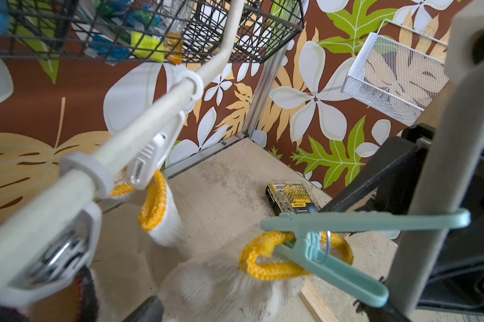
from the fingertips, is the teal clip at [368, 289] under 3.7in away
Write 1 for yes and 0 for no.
1

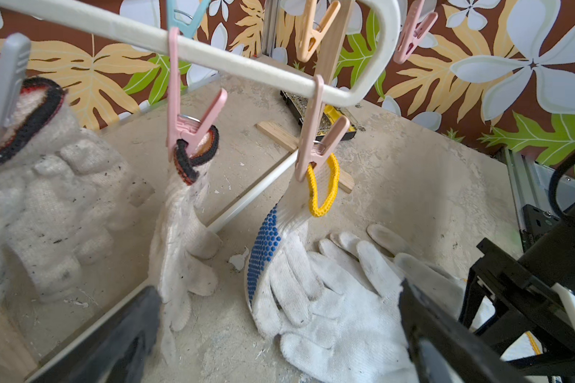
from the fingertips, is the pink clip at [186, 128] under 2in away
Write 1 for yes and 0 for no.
0

